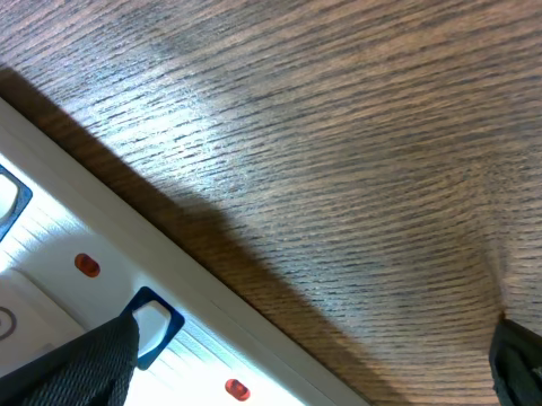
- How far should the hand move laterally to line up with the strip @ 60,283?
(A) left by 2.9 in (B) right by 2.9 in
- (A) left by 2.9 in
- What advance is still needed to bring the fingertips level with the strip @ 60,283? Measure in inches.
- 0.5 in
